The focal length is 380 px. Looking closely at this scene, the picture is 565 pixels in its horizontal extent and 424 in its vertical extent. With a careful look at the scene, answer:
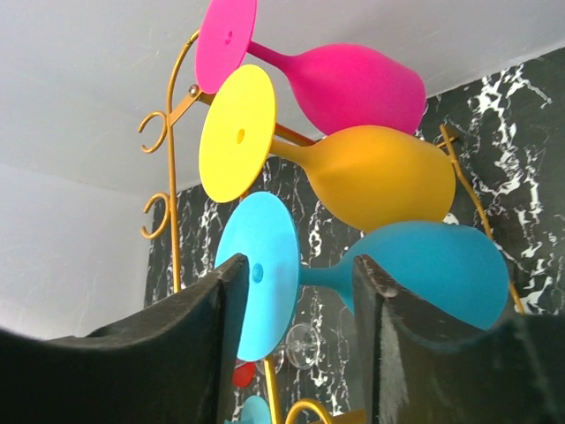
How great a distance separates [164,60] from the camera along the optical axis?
0.516 meters

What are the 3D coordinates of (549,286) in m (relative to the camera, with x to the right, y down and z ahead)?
(0.274, 0.077, 0.366)

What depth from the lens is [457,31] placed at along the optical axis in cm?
40.9

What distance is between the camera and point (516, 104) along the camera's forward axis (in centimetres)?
42.8

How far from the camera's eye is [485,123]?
0.450 meters

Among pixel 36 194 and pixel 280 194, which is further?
pixel 36 194

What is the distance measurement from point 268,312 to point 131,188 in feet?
3.028

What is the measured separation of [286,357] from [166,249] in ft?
1.552

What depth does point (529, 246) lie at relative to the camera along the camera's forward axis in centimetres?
38.8

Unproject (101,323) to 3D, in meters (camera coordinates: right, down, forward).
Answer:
(-0.424, 0.264, 0.939)

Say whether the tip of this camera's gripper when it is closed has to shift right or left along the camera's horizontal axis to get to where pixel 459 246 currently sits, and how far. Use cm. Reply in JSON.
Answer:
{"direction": "right", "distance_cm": 10.1}

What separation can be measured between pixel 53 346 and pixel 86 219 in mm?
1016

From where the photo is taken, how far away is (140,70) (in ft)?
1.778

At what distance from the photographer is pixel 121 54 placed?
51.3cm

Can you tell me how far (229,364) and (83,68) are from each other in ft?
1.825

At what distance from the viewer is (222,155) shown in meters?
0.219

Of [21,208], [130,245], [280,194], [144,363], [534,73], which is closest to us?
[144,363]

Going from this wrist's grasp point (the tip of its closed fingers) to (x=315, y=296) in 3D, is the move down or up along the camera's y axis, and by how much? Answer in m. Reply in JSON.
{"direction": "down", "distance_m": 0.112}

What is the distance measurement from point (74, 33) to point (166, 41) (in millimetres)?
109

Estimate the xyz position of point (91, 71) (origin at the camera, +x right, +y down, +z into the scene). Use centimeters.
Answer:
(-26.2, -19.4, 55.2)

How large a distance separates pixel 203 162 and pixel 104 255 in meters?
0.846

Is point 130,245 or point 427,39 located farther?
point 130,245

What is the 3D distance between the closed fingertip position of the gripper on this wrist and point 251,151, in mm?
73

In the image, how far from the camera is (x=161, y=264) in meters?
0.959

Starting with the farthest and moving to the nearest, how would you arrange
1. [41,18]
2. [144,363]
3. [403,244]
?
1. [41,18]
2. [403,244]
3. [144,363]

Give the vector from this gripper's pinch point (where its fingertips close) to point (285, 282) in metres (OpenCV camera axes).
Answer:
(-0.005, 0.009, 0.005)
